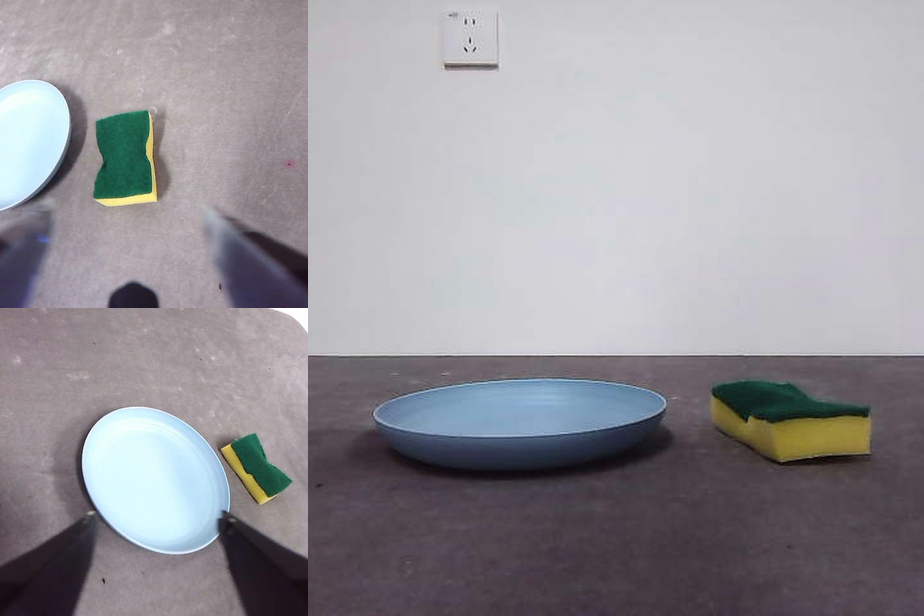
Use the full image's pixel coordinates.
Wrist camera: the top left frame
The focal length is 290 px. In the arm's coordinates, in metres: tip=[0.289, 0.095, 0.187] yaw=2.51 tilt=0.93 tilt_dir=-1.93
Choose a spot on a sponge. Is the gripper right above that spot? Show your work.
Sponge: at (125, 157)
Where the gripper would land: (188, 265)
Gap right in the image ≈ -0.050 m
Gap up in the image ≈ 0.104 m
Image right, in the arm's axes = (cos(yaw), sin(yaw)) = (cos(2.51), sin(2.51)) = (-0.807, 0.590)
Image up, in the arm's axes = (-sin(yaw), cos(yaw)) = (-0.590, -0.807)
Move = gap right × image right + gap up × image up = -0.050 × (-0.807, 0.590) + 0.104 × (-0.590, -0.807) = (-0.021, -0.113) m
Target = tip + move = (0.289, 0.095) + (-0.021, -0.113) = (0.268, -0.018) m
Distance to move = √((-0.021)² + (-0.113)²) = 0.115 m
Lined up (within 0.02 m)? 0.115 ≥ 0.02, so no
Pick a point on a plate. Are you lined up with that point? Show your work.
Plate: at (12, 145)
Where the gripper would land: (188, 265)
Gap right in the image ≈ -0.236 m
Gap up in the image ≈ 0.172 m
Image right, in the arm's axes = (cos(yaw), sin(yaw)) = (cos(2.51), sin(2.51)) = (-0.807, 0.590)
Image up, in the arm's axes = (-sin(yaw), cos(yaw)) = (-0.590, -0.807)
Move = gap right × image right + gap up × image up = -0.236 × (-0.807, 0.590) + 0.172 × (-0.590, -0.807) = (0.089, -0.278) m
Target = tip + move = (0.289, 0.095) + (0.089, -0.278) = (0.378, -0.183) m
Distance to move = √(0.089² + (-0.278)²) = 0.292 m
Lined up (within 0.02 m)? 0.292 ≥ 0.02, so no
